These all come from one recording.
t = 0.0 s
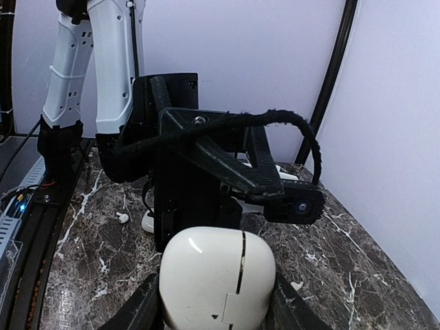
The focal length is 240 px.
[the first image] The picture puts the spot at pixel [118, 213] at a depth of forty centimetres.
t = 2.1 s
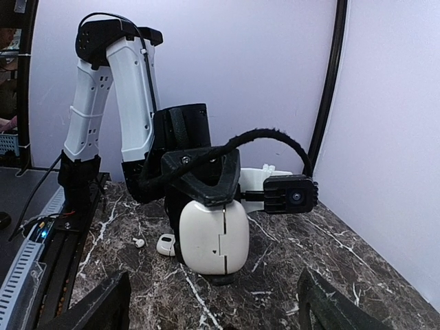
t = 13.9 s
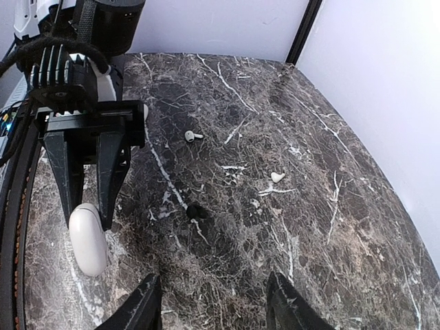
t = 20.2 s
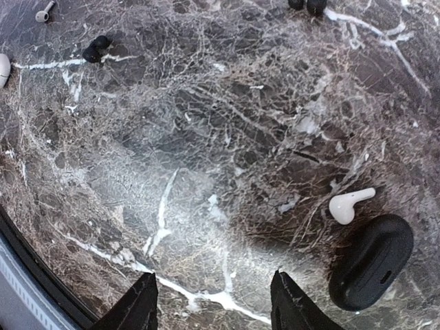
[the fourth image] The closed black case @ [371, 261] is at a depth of eleven centimetres.
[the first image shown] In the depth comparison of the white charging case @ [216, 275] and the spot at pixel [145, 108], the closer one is the white charging case @ [216, 275].
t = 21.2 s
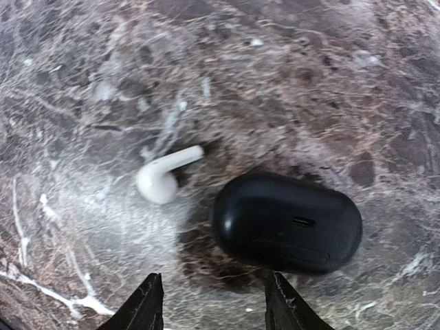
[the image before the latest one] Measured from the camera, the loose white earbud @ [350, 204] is twelve centimetres away.
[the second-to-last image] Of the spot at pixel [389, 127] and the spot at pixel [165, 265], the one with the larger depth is the spot at pixel [165, 265].
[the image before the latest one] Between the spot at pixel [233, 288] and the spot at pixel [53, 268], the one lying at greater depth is the spot at pixel [53, 268].
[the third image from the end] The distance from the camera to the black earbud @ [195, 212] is thirty-one centimetres.
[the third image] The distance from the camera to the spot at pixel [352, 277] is twenty-nine centimetres.
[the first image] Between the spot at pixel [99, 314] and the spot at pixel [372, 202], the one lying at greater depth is the spot at pixel [372, 202].
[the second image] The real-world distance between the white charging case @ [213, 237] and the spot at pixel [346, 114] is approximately seventy-six centimetres.
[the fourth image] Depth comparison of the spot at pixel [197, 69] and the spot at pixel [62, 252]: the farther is the spot at pixel [62, 252].
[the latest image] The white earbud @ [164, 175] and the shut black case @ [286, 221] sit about five centimetres from each other.
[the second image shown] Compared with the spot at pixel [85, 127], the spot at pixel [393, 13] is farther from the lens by eight centimetres.
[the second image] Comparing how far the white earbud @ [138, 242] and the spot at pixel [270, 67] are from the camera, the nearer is the white earbud @ [138, 242].
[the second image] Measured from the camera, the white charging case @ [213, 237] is fourteen centimetres away.
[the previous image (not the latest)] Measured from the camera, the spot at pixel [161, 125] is sixteen centimetres away.
